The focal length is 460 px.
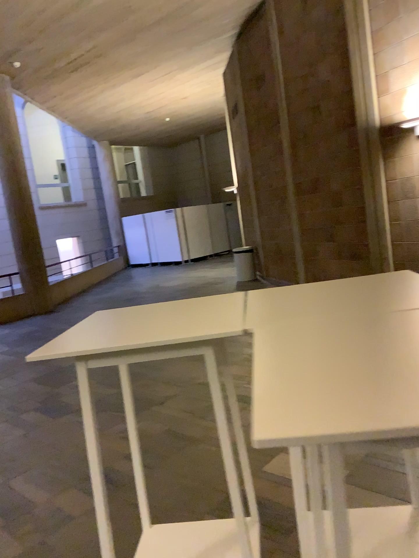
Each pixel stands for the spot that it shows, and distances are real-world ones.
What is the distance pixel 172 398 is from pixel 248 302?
269 centimetres

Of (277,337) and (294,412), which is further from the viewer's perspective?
(277,337)

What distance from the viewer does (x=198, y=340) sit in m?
1.26

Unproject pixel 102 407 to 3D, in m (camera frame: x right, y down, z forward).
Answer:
(-0.95, 1.20, 4.13)

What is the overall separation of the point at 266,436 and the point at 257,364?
280 mm

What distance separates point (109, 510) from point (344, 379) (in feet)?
7.03

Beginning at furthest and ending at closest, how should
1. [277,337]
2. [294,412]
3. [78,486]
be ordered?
[78,486] > [277,337] > [294,412]

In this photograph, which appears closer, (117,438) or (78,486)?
(78,486)

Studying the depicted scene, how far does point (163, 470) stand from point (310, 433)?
2.43 meters

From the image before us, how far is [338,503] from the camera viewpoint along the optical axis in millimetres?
764

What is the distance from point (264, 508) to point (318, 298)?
1477mm

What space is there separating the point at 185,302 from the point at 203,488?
4.67 feet

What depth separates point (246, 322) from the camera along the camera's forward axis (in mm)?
1271

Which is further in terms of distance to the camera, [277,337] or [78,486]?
[78,486]

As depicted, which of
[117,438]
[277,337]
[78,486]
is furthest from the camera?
[117,438]

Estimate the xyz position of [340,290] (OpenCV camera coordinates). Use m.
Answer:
(0.42, 0.05, 1.47)

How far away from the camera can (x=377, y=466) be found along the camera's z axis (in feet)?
8.02

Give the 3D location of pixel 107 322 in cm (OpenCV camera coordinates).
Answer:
(-33, 16, 150)

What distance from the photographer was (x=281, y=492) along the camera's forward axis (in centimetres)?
238

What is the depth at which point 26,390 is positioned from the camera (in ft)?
15.1

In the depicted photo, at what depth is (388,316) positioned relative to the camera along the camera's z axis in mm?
1114

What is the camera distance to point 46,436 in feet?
11.6

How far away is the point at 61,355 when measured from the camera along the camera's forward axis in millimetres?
1304
